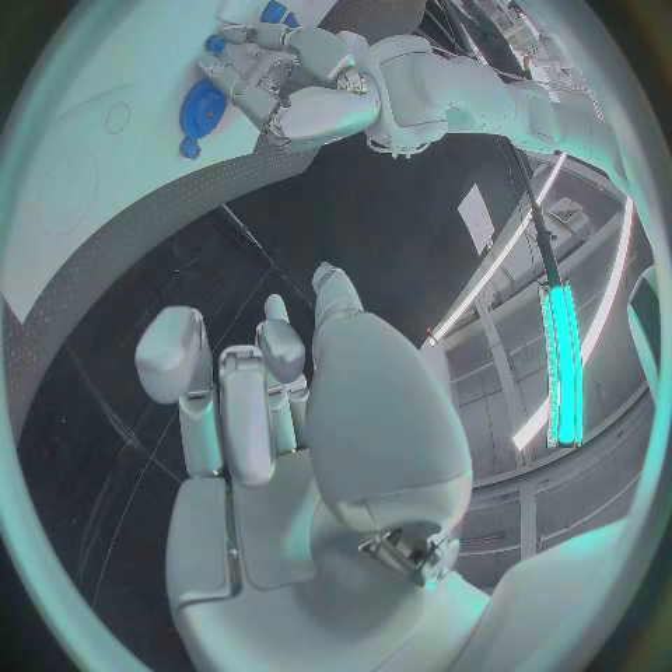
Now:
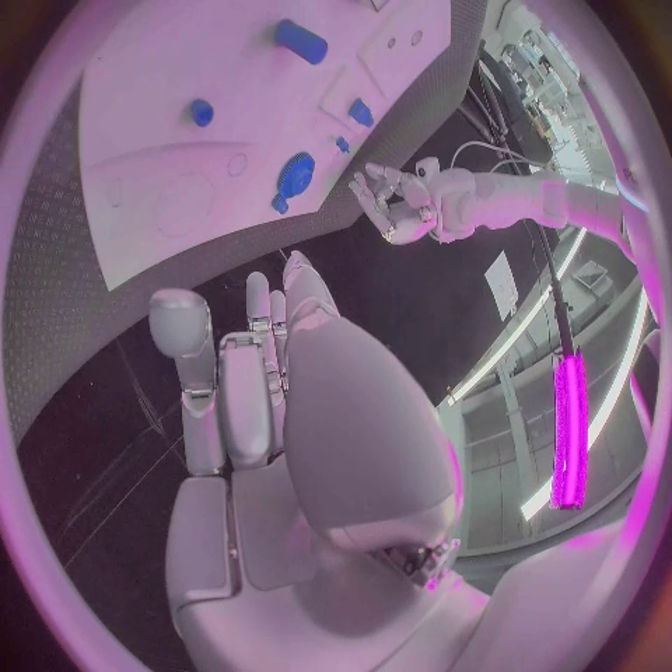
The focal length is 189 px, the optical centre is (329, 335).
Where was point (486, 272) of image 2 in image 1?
[459, 206]
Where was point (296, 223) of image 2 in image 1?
[227, 171]
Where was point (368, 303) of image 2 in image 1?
[335, 251]
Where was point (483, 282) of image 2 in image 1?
[457, 216]
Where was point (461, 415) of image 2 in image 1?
[443, 353]
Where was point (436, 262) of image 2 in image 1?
[404, 199]
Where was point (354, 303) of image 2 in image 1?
[320, 254]
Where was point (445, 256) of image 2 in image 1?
[415, 193]
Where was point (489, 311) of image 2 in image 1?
[464, 247]
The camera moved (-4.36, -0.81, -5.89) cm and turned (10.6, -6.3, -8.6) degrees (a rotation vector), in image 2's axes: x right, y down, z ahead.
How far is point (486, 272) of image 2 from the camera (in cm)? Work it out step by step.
Same point in image 1: (459, 206)
Lens distortion: too large to triangulate
Depth by eye ≈ 85.5 cm
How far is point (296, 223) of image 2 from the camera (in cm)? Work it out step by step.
Same point in image 1: (227, 171)
Lens distortion: too large to triangulate
Depth by eye ≈ 36.6 cm
